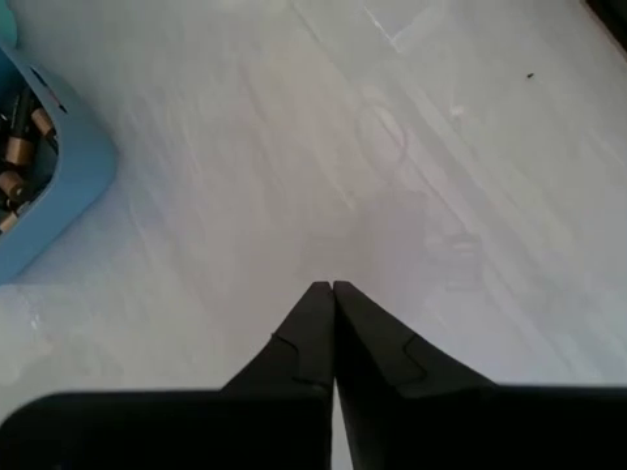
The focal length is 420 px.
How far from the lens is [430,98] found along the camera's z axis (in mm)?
227

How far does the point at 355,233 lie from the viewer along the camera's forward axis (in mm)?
235

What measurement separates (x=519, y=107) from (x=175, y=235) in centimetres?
20.0

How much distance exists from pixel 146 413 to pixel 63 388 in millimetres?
292

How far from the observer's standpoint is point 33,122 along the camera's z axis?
0.823ft

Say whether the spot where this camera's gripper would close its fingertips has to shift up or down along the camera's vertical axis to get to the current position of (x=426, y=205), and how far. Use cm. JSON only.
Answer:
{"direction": "up", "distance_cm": 3.4}

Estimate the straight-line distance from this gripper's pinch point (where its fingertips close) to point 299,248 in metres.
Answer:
0.132

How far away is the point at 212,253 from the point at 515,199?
0.548ft

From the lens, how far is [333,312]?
0.284 feet

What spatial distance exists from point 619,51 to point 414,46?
9.6 centimetres

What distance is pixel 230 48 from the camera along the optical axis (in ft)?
0.798

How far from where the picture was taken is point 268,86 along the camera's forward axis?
0.241 m

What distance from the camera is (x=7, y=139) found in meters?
0.255

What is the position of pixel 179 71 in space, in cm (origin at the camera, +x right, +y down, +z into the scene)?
(-8.0, -9.8, 24.9)

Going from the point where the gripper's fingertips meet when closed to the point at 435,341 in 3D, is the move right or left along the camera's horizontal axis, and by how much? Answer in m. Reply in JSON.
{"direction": "right", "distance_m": 0.061}

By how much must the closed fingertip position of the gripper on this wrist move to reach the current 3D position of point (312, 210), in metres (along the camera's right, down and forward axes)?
(-0.005, -0.032, 0.129)

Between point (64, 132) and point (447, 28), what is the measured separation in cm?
20.1

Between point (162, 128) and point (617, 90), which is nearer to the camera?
point (617, 90)

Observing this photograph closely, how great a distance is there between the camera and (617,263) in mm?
216

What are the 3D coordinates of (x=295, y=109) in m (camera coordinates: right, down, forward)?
(-0.010, -0.071, 0.238)

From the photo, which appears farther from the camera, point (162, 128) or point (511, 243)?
point (162, 128)

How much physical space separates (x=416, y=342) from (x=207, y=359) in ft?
0.668

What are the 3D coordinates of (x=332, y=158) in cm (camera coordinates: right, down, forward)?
(1.0, -4.2, 23.6)

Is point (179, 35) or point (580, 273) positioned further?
point (179, 35)

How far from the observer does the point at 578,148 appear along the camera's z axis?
0.710ft
